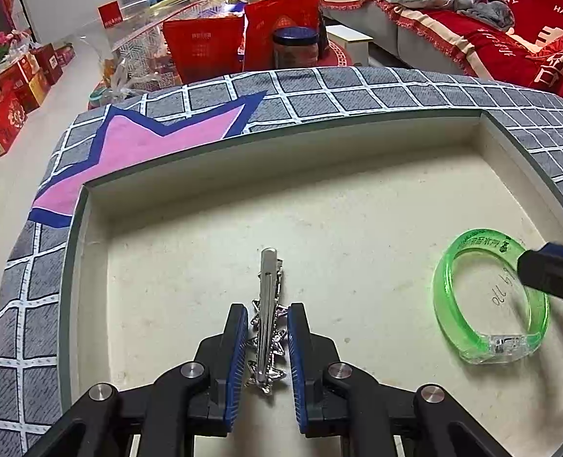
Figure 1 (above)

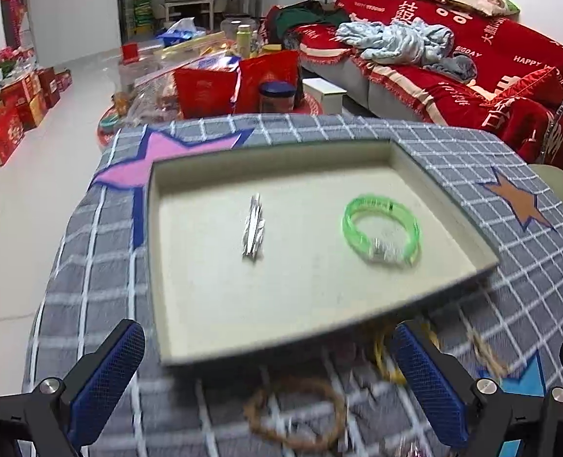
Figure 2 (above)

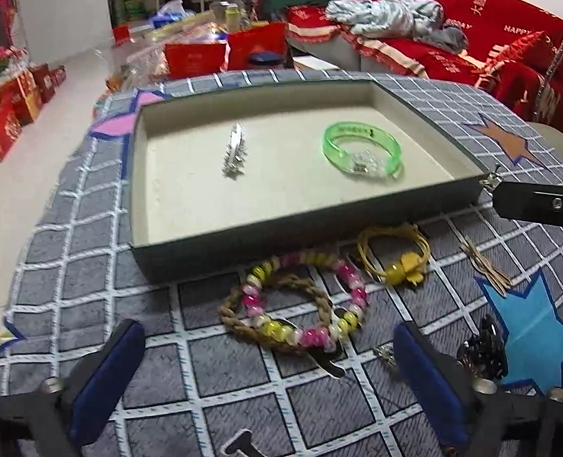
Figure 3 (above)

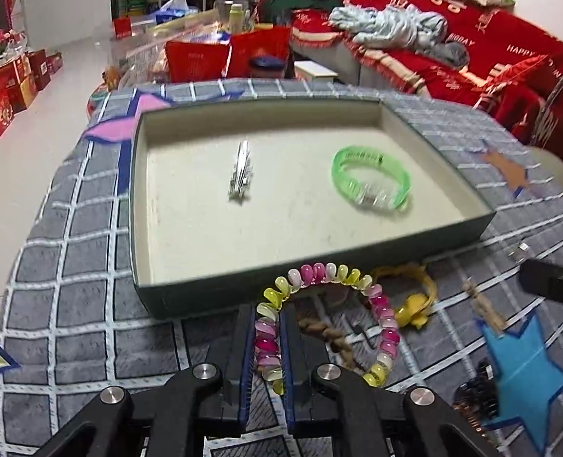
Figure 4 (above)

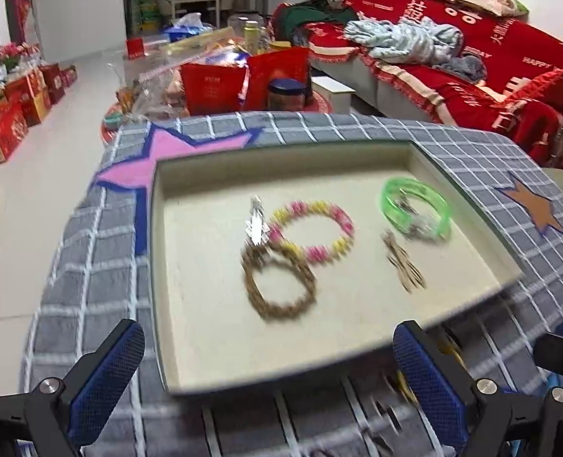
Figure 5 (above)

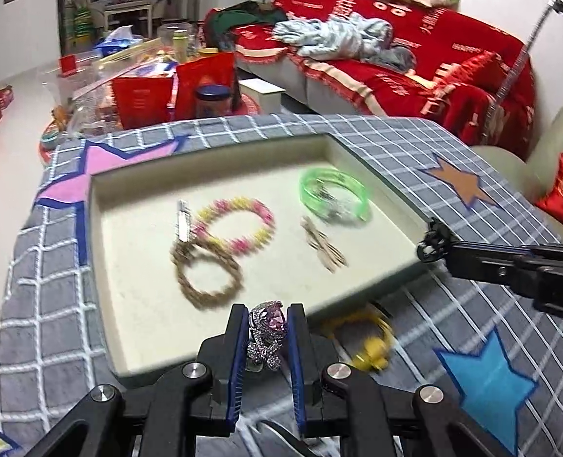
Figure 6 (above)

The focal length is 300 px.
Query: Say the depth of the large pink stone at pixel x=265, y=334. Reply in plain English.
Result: 4.7 inches, roughly.
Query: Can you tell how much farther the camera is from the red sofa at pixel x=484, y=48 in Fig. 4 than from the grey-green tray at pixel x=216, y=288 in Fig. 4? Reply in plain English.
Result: The red sofa at pixel x=484, y=48 in Fig. 4 is 40.9 inches farther back.
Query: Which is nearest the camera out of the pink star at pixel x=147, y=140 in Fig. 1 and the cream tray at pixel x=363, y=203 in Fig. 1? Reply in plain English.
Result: It looks like the cream tray is nearer.
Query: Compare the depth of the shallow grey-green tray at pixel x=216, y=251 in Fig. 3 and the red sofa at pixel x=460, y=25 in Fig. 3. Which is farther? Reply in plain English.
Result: The red sofa is deeper.
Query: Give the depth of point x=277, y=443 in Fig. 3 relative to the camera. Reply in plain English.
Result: Maybe 4.6 inches.
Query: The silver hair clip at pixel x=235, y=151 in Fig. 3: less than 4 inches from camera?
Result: No.
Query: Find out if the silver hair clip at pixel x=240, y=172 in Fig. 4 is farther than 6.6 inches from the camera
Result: Yes.
